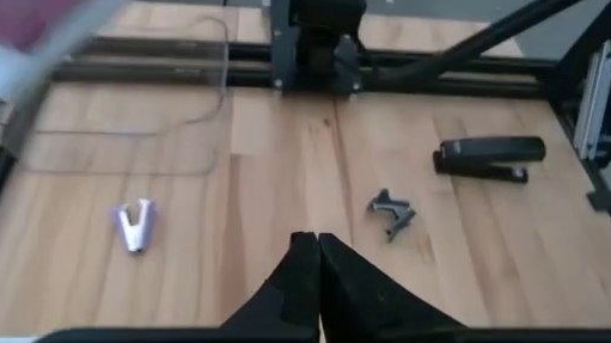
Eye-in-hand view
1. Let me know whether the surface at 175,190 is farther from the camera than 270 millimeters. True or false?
true
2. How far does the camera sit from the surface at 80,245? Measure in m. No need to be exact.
around 0.39 meters
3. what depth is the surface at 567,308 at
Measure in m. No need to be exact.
around 0.42 meters
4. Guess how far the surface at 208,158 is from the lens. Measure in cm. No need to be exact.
around 47 centimeters
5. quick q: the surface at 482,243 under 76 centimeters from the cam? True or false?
true
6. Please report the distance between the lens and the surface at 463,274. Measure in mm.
around 427 millimeters
